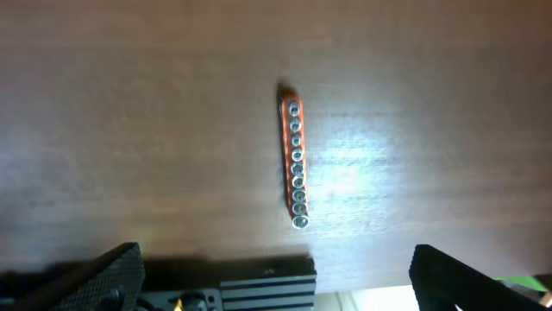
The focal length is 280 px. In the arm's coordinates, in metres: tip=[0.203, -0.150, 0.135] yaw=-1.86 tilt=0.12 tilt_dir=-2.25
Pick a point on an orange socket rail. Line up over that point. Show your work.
Orange socket rail: at (291, 115)
Spot straight below the gripper: (254, 114)
Gap right in the image ≈ 0.027 m
Gap up in the image ≈ 0.004 m
Image right, in the arm's axes = (cos(yaw), sin(yaw)) = (cos(-1.86), sin(-1.86)) = (-0.285, -0.958)
Image up, in the arm's axes = (-sin(yaw), cos(yaw)) = (0.958, -0.285)
Move = gap right × image right + gap up × image up = 0.027 × (-0.285, -0.958) + 0.004 × (0.958, -0.285) = (-0.004, -0.027) m
Target = tip + move = (0.203, -0.150) + (-0.004, -0.027) = (0.199, -0.177) m
Length of the move = √((-0.004)² + (-0.027)²) = 0.027 m
Already lined up (within 0.02 m)? 0.027 ≥ 0.02, so no
